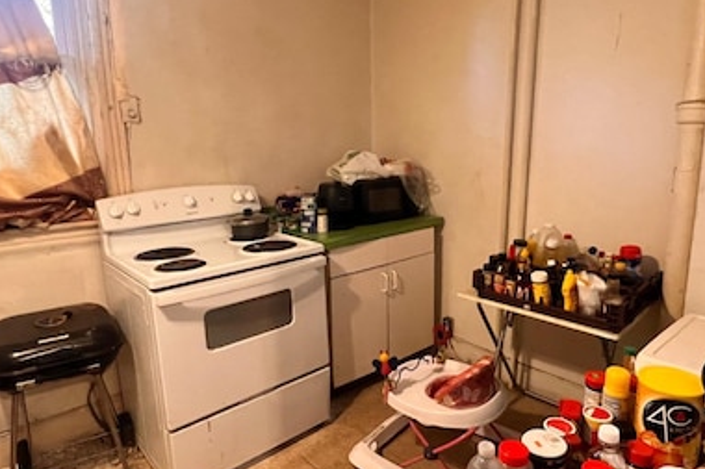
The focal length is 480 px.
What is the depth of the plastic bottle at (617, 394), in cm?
100.9
